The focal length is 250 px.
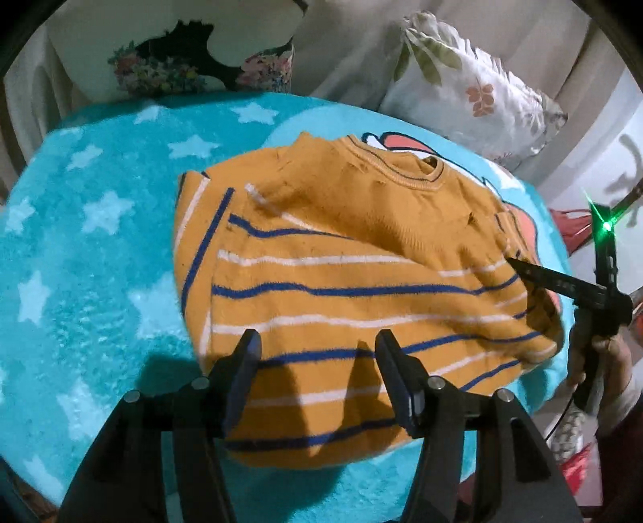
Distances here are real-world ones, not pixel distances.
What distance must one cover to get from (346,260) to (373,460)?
147 millimetres

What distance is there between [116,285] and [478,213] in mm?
390

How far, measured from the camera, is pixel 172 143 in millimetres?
204

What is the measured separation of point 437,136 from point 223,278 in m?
0.458

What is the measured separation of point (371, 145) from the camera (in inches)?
10.32

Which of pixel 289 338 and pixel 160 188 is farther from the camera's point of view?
pixel 160 188

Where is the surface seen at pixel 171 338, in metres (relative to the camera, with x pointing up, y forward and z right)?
(-0.045, 0.136, -0.096)

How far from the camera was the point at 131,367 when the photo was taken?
0.388 ft

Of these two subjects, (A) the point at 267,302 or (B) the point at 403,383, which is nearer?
(B) the point at 403,383

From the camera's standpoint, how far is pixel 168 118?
217 mm

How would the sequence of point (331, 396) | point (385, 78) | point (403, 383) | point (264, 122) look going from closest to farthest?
point (403, 383)
point (331, 396)
point (264, 122)
point (385, 78)

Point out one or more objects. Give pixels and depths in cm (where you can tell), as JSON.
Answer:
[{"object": "small mustard sweater", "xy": [342, 258], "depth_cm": 16.4}, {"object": "floral cushion", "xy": [201, 68]}, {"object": "turquoise star blanket", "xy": [93, 250]}, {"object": "leaf-print pillow", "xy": [466, 81], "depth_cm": 26.3}]

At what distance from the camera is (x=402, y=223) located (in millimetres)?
205

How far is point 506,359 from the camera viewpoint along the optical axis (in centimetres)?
17.5

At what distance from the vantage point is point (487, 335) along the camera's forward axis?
0.559 ft

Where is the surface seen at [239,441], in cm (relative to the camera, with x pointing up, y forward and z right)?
(-8.9, 10.0, -4.1)

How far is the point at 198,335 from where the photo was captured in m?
0.123

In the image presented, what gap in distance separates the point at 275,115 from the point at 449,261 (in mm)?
266
